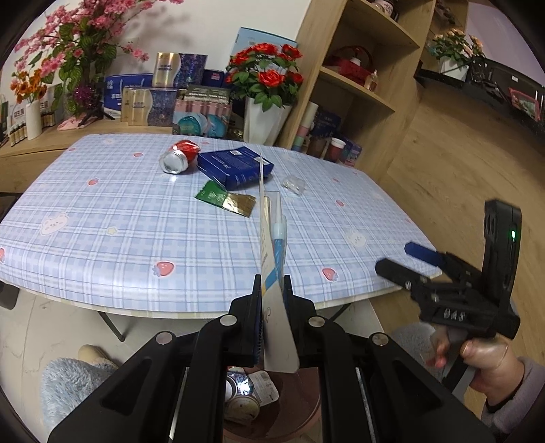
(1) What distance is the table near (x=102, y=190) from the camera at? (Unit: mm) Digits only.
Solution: 315
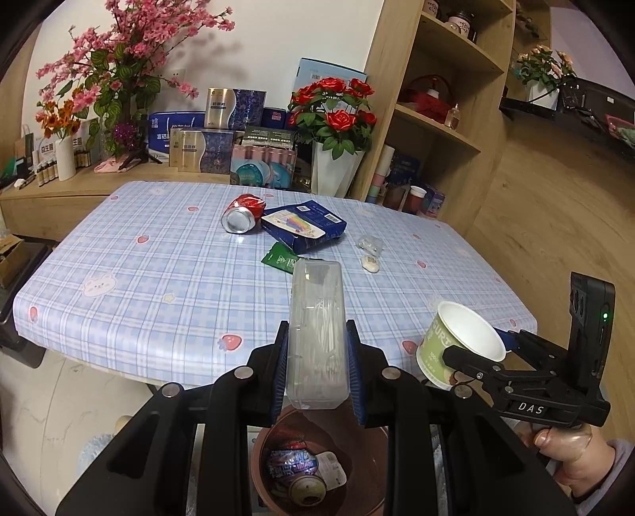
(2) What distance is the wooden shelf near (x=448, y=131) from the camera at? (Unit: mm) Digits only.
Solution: 655
